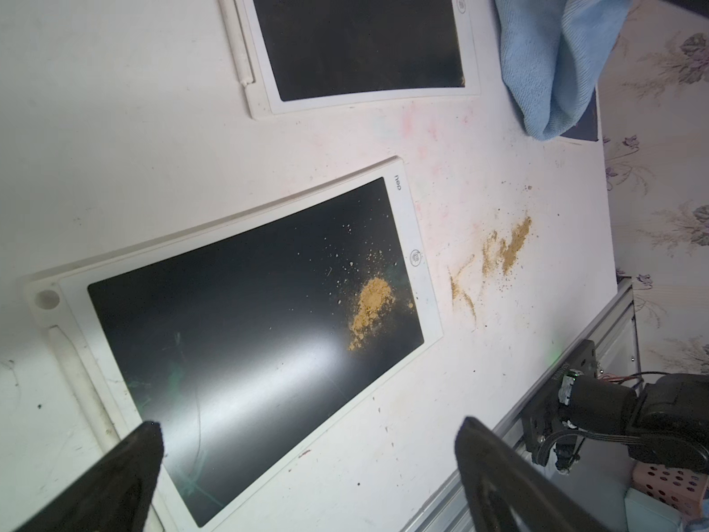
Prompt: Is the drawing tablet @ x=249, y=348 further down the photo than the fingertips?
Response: nope

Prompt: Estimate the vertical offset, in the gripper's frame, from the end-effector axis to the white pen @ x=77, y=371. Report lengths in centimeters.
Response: down: 2.1cm

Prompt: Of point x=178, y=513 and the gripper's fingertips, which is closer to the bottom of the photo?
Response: point x=178, y=513

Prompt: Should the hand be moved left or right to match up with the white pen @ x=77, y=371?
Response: left

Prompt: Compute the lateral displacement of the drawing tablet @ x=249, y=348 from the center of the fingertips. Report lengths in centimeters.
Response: left: 3.8cm

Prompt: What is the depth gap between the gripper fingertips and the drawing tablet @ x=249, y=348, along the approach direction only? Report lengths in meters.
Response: 0.083m

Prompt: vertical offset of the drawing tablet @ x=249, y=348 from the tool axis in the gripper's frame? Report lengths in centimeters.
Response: down: 4.1cm

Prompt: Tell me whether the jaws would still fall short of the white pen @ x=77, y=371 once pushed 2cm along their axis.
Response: yep

